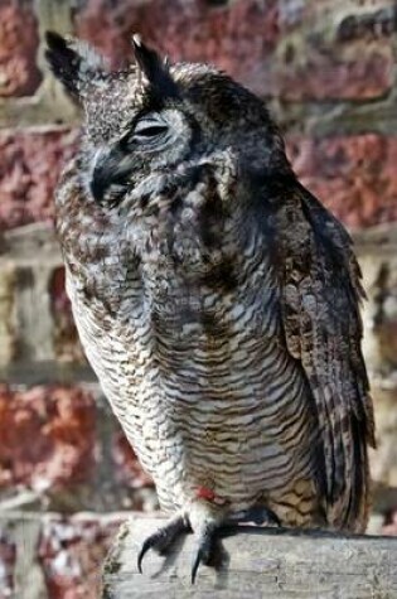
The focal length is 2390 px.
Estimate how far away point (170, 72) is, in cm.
201.2
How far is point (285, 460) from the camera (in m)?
2.16
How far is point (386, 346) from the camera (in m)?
2.27
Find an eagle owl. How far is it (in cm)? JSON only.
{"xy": [213, 302], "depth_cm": 202.7}
